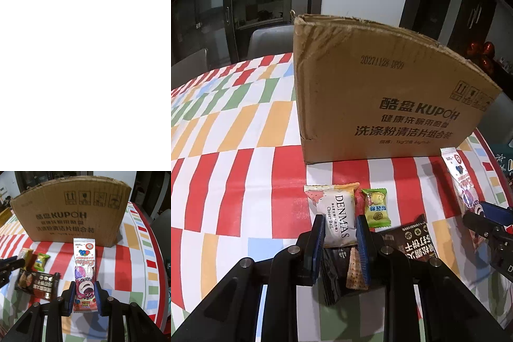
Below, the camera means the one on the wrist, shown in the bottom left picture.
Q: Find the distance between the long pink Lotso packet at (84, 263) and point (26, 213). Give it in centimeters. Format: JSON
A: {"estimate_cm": 15.8}
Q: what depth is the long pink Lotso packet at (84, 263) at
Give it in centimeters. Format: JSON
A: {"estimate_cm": 12.7}
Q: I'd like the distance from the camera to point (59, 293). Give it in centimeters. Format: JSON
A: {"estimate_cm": 14.3}
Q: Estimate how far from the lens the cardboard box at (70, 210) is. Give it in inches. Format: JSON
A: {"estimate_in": 4.6}
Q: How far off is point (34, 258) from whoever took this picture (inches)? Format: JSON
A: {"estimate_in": 7.2}
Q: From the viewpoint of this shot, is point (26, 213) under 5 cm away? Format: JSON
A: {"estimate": false}
